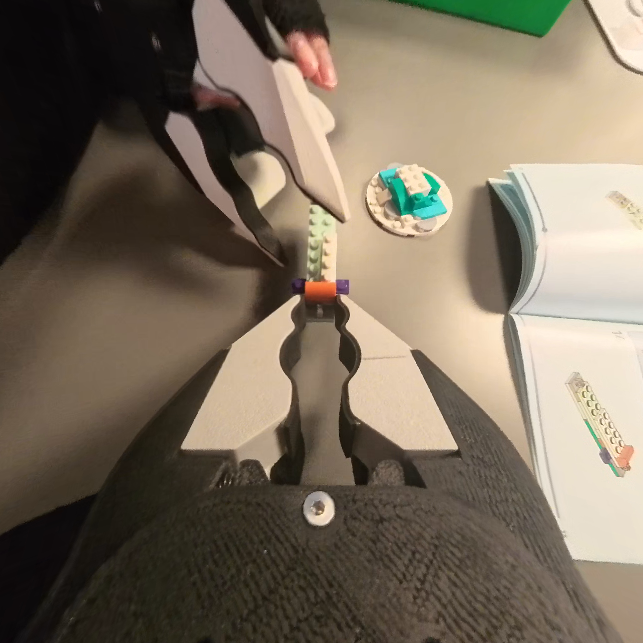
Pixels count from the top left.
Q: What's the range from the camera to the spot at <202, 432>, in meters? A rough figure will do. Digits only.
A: 0.07
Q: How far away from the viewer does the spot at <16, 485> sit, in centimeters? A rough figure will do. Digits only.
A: 13
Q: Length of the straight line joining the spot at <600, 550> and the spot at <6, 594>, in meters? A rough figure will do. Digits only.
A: 0.27
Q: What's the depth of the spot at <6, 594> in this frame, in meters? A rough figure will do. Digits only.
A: 0.11
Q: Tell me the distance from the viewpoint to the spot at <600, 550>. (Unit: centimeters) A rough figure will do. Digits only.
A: 13
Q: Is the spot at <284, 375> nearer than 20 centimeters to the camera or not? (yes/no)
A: Yes
